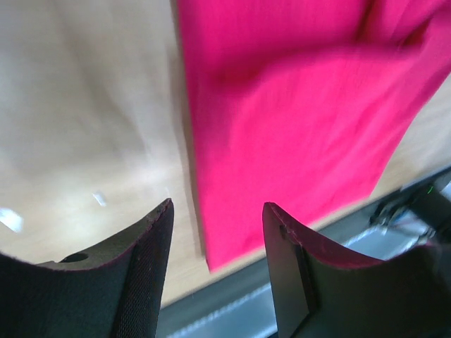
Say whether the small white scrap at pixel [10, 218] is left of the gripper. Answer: yep
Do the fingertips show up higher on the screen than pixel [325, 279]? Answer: Yep.
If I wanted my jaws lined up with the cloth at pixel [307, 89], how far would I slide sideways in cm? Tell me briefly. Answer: Something like 5.4 centimeters to the right.
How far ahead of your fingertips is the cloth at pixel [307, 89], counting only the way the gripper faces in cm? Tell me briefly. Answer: 6.3 centimeters in the pointing direction.
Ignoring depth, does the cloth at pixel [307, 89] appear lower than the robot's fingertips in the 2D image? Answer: Nope.
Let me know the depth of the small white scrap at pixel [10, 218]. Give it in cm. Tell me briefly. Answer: 15.2 centimeters from the camera.
